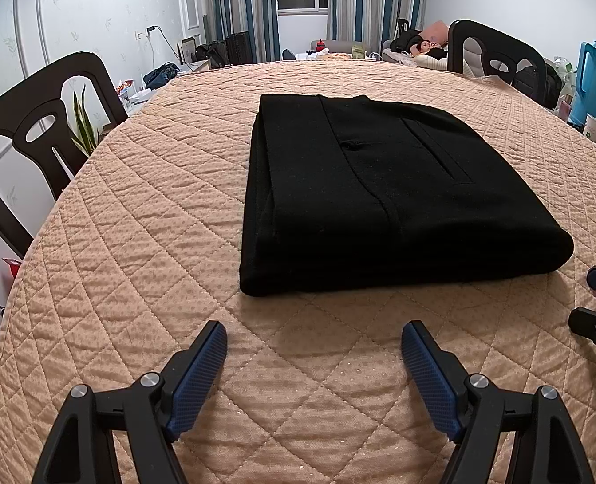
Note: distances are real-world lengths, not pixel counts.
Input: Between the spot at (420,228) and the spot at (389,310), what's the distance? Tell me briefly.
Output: Around 4.2 centimetres.
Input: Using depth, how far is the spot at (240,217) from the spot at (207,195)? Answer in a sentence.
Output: It comes to 3.9 centimetres.
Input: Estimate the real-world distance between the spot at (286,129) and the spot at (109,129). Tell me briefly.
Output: Looks like 176.9 centimetres.
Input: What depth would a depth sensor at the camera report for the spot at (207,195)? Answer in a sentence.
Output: The camera is 18.9 centimetres from the spot at (207,195).
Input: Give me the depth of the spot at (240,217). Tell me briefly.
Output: Roughly 17.1 centimetres from the viewpoint.
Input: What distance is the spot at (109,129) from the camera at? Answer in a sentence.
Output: It's roughly 132.2 centimetres from the lens.
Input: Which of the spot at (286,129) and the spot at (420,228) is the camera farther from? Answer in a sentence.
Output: The spot at (286,129) is further away.
